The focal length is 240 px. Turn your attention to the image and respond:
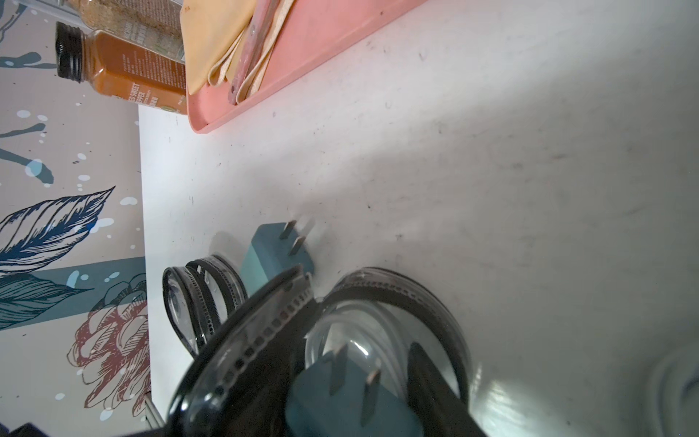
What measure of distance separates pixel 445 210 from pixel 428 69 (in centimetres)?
5.9

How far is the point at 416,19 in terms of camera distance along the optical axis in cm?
11.2

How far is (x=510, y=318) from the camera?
9.3 centimetres

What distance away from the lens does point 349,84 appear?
5.45 inches

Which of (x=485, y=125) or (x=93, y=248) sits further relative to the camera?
(x=93, y=248)

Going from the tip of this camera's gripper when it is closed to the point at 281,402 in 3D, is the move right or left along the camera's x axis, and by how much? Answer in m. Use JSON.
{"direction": "left", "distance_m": 0.021}

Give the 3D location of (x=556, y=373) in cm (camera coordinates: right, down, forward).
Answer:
(7.2, 5.1, 8.4)

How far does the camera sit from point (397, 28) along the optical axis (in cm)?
11.8

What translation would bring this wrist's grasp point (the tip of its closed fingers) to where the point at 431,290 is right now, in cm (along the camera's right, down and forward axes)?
(3.8, -1.9, 1.7)

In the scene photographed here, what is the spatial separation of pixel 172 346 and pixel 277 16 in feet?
1.48

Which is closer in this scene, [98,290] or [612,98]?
[612,98]

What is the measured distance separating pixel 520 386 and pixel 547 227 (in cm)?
5.6

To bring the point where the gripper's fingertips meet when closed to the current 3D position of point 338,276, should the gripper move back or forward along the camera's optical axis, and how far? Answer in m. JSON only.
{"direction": "forward", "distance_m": 0.054}

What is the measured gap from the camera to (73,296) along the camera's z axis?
1.487ft

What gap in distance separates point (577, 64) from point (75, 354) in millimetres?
743

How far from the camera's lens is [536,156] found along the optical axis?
0.09 m

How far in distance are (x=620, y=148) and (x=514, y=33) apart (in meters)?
0.05

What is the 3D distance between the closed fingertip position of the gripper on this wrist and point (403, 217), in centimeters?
6.2

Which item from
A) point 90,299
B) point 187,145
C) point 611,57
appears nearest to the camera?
point 611,57

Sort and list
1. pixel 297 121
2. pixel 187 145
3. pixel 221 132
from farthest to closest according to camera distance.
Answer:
pixel 187 145, pixel 221 132, pixel 297 121

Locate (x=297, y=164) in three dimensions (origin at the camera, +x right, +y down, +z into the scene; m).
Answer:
(-0.034, -0.033, 0.171)

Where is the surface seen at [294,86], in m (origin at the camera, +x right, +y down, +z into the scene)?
(-0.037, -0.084, 0.171)

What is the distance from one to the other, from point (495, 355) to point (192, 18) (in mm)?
345

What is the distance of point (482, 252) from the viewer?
98 millimetres

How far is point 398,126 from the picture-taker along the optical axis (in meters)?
0.12

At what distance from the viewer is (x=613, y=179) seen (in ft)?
0.24

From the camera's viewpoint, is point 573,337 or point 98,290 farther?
point 98,290
